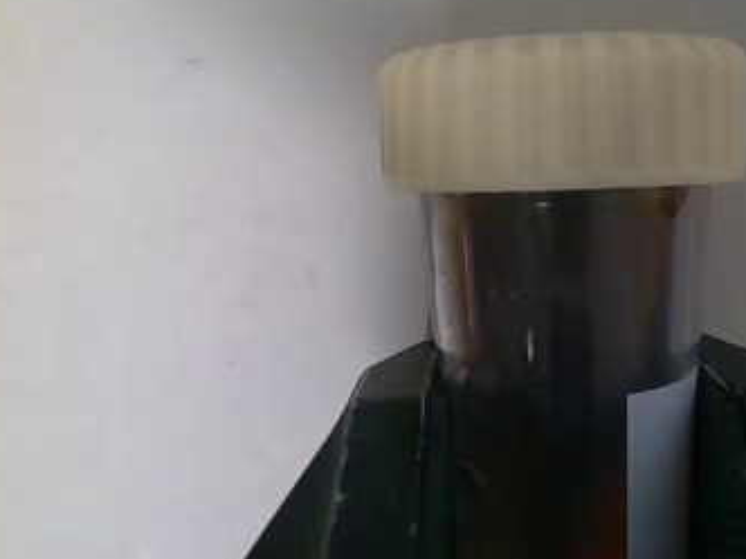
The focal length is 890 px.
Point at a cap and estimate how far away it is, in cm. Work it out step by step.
Location: (565, 113)
Edge pixels: (562, 35), (567, 190)
Apparent size = √((567 − 562)² + (190 − 35)²) = 155 px
Actual size ≈ 1.2 cm
Distance = focal length × actual size / apparent size = 890 × 1.2 / 155 = 6.9 cm
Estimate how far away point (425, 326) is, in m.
0.107
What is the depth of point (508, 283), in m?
0.075
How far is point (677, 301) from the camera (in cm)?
7.7
